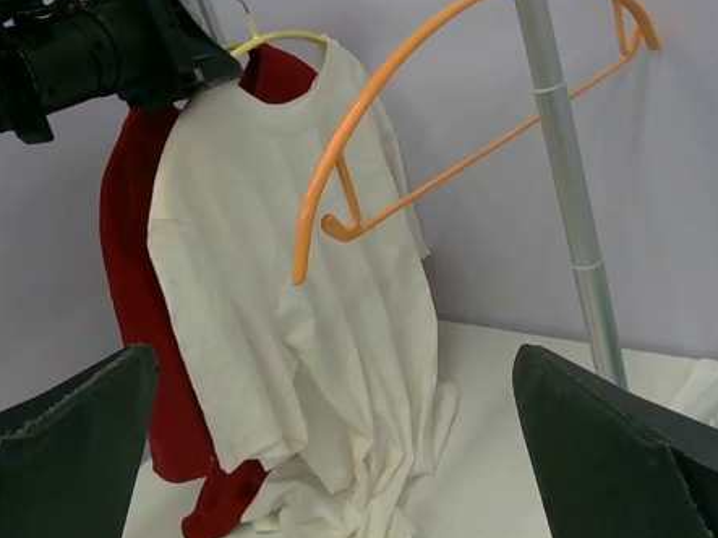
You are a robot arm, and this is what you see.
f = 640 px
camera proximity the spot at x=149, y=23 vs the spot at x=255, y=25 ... the spot at x=149, y=23
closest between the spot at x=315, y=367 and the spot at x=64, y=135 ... the spot at x=315, y=367
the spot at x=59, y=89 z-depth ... 400 millimetres
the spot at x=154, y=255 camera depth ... 475 millimetres
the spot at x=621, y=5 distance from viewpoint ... 582 millimetres
